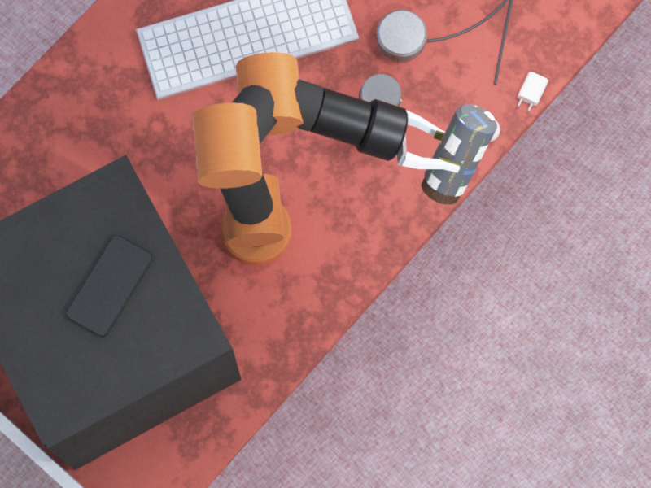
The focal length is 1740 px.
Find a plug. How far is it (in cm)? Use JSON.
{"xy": [532, 89], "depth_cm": 292.5}
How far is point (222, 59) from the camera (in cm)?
294.0
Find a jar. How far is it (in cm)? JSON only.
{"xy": [460, 150], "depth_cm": 250.9}
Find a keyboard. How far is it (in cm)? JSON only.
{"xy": [238, 35], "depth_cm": 295.4}
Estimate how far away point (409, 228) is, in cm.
288.9
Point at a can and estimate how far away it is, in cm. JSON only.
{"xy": [401, 35], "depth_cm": 293.2}
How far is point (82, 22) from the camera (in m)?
2.974
